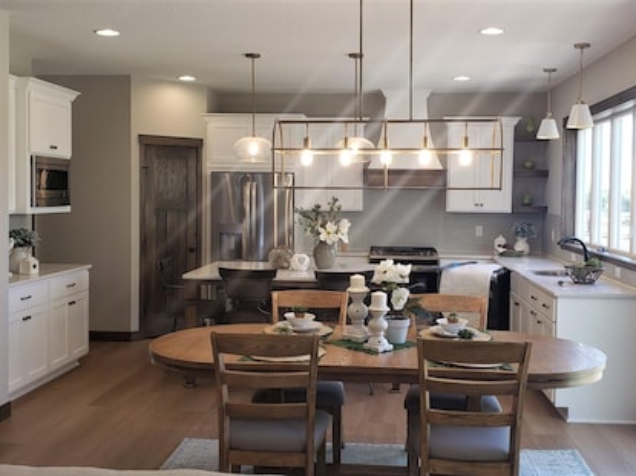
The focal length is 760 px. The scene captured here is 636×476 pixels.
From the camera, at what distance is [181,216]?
778cm

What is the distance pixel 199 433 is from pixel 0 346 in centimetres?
139

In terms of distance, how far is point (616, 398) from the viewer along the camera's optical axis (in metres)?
4.79

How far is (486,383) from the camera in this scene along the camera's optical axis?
9.35ft

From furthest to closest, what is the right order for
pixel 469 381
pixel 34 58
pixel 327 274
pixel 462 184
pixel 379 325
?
1. pixel 462 184
2. pixel 34 58
3. pixel 327 274
4. pixel 379 325
5. pixel 469 381

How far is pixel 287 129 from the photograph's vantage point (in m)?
7.94

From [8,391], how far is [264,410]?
8.69 ft

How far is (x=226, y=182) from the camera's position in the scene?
769cm

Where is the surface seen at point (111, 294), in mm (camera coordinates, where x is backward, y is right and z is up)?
(-7391, -2006, -550)

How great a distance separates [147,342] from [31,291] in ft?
7.16

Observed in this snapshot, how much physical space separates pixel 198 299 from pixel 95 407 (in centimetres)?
112

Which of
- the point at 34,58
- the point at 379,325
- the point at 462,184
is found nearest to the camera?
the point at 379,325

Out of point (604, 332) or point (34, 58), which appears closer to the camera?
point (604, 332)

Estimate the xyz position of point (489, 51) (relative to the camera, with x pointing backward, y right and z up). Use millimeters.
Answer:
(-5814, 1321, 1439)

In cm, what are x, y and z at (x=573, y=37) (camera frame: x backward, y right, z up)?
(-526, 178, 140)

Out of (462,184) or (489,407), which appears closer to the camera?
(489,407)

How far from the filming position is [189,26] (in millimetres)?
5145

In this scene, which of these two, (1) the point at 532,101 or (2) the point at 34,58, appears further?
(1) the point at 532,101

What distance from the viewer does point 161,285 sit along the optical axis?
765 cm

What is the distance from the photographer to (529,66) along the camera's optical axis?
6.47m

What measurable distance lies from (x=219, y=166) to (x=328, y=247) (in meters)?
2.28

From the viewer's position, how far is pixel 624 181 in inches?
221

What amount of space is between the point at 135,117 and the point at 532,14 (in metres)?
4.09
